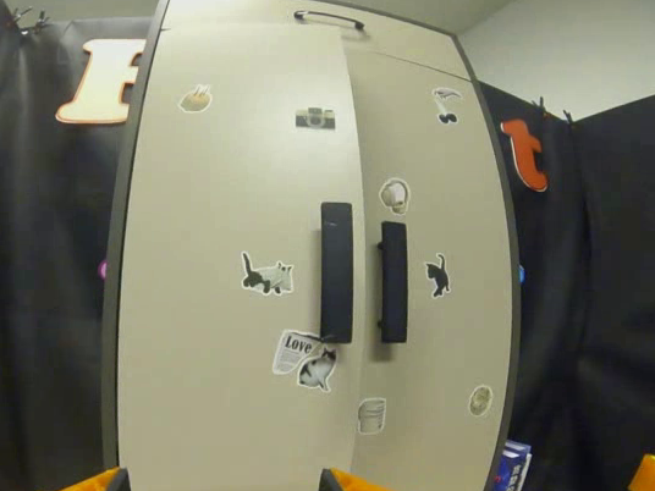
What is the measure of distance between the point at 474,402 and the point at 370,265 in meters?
0.26

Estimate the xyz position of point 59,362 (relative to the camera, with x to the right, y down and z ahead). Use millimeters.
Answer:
(-540, 259, 623)

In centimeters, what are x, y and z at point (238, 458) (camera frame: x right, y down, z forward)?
(-7.9, 24.1, 32.9)

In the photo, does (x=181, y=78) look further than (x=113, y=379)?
Yes

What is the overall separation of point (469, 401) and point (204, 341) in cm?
36.7

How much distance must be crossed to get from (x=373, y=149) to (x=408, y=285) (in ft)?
0.69

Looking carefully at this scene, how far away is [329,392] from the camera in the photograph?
356 mm

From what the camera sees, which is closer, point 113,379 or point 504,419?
point 113,379

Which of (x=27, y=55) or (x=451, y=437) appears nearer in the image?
(x=451, y=437)

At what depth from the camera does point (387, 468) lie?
16.64 inches

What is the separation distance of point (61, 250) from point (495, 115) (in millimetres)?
1292

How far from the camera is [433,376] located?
46.5cm

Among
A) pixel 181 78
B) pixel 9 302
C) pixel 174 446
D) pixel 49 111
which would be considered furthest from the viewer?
pixel 49 111

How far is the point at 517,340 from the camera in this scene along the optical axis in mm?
515

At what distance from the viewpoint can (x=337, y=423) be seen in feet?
1.15

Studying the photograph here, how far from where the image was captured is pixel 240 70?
1.472 feet

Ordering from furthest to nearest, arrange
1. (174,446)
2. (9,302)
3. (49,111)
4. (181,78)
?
(49,111)
(9,302)
(181,78)
(174,446)

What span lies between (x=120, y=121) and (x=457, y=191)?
28.13 inches

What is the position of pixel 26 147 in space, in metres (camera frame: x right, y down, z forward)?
(-0.645, -0.292, 0.667)

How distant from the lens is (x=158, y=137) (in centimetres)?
41.2

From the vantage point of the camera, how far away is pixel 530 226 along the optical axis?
3.547 feet

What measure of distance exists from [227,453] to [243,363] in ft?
0.36

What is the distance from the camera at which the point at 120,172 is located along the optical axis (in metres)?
0.40
